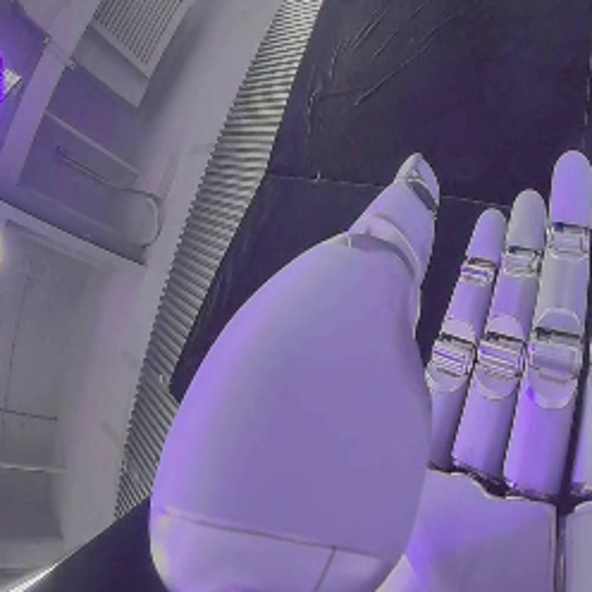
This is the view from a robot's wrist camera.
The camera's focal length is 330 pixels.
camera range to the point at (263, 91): 1.40 m.
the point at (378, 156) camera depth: 0.86 m.
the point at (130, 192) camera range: 2.00 m.
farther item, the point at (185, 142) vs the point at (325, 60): The point at (185, 142).
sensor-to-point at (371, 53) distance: 0.97 m.
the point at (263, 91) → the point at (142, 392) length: 1.30 m.
